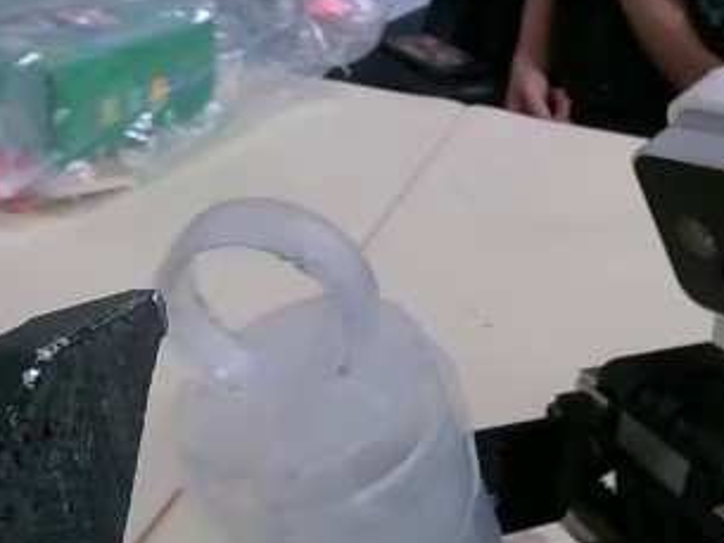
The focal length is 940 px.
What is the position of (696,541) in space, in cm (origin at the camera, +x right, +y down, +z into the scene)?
(6.3, 5.1, 17.3)

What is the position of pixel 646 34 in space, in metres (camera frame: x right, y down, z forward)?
(0.323, -0.269, 1.045)

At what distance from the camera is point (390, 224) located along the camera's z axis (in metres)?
0.555

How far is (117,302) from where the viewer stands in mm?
96

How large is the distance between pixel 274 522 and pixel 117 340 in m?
0.060

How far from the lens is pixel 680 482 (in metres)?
0.176

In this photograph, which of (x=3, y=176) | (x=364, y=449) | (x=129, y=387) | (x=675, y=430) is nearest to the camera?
(x=129, y=387)

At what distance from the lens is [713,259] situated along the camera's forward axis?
7.23 inches

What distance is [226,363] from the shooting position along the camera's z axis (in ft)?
0.472

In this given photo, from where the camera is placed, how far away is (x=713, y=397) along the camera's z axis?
0.600 ft

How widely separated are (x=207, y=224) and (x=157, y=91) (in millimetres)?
474

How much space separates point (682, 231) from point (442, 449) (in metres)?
0.074

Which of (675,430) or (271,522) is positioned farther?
(675,430)

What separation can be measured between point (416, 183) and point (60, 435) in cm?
53.4

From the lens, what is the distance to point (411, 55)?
3.634 feet

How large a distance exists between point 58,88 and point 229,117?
0.156 m

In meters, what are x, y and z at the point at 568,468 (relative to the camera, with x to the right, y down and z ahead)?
(0.045, 0.043, 0.203)

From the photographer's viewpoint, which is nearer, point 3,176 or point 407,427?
point 407,427

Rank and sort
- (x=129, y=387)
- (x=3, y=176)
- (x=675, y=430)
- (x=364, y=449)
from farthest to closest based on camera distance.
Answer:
(x=3, y=176), (x=675, y=430), (x=364, y=449), (x=129, y=387)

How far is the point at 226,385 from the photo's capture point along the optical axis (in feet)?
0.469

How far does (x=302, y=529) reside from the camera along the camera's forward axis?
0.461 feet

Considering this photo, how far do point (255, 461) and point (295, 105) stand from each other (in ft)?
1.900

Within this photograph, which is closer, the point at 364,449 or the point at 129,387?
the point at 129,387
